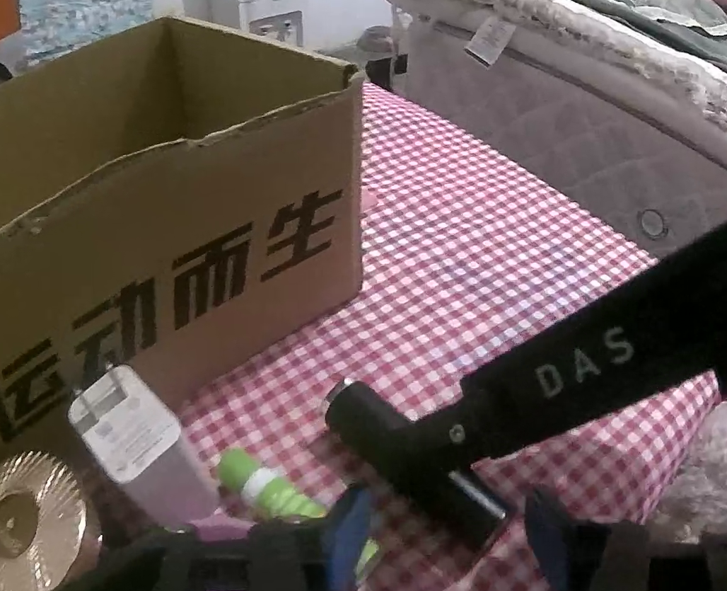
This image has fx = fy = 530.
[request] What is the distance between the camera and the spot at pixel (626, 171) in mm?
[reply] Approximately 528 millimeters
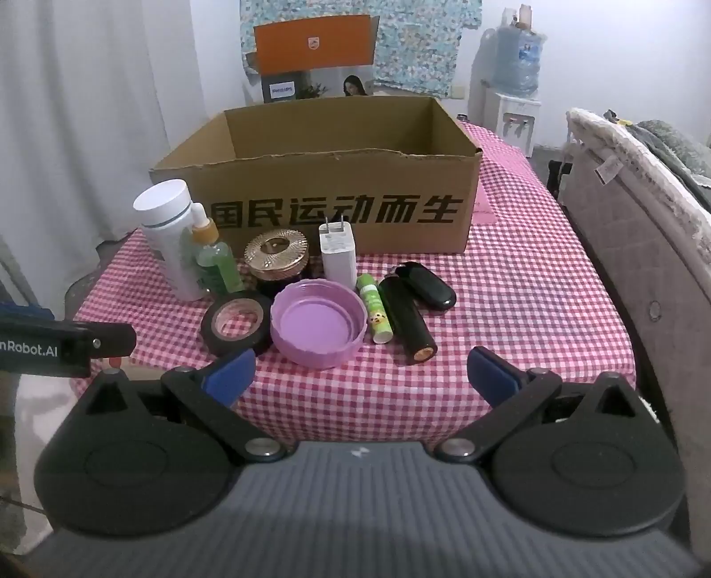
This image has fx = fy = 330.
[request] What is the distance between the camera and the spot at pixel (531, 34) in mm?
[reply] Approximately 1199 millimeters
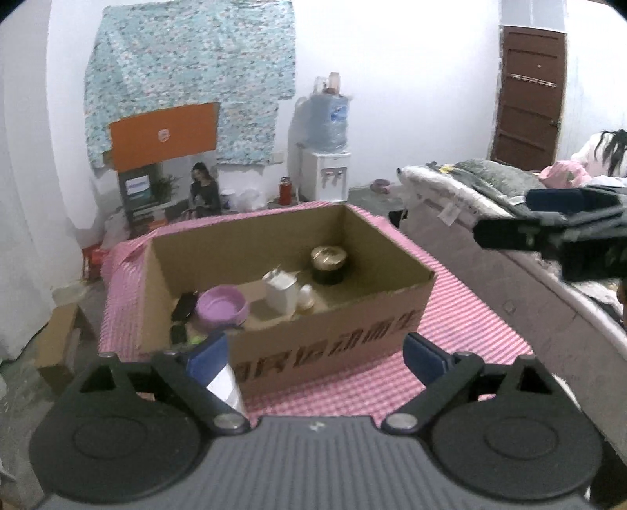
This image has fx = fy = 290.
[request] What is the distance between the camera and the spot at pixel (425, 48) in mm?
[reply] Approximately 1797 millimeters
